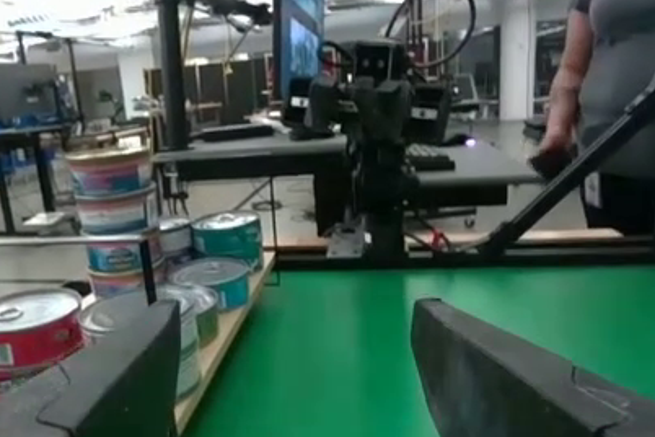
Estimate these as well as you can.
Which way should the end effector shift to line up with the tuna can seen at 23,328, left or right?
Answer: left
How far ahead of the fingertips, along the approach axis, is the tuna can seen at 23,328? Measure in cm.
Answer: 23.3
